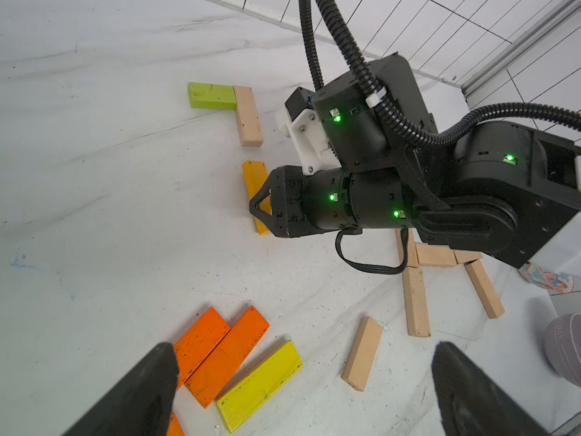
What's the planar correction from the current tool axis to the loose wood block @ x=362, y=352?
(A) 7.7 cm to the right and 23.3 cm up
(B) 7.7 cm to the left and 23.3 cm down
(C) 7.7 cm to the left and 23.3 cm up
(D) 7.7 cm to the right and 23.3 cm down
(D) 7.7 cm to the right and 23.3 cm down
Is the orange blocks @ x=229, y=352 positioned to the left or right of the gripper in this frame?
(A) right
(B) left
(B) left
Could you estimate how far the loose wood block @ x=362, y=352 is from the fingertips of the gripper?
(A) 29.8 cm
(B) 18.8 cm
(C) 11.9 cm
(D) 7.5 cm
(A) 29.8 cm
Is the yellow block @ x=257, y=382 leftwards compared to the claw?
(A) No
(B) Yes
(B) Yes
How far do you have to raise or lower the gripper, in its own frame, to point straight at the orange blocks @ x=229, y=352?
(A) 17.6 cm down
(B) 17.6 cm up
(A) 17.6 cm down
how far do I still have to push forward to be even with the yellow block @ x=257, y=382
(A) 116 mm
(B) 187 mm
(A) 116 mm
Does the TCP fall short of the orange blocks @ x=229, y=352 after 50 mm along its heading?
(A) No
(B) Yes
(B) Yes
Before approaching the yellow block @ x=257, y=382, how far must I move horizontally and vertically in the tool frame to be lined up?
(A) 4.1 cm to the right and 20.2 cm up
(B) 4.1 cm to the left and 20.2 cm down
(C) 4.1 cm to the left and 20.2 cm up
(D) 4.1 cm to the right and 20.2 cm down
(B) 4.1 cm to the left and 20.2 cm down
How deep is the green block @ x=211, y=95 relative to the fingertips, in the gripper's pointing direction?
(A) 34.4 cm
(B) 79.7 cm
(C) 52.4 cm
(A) 34.4 cm
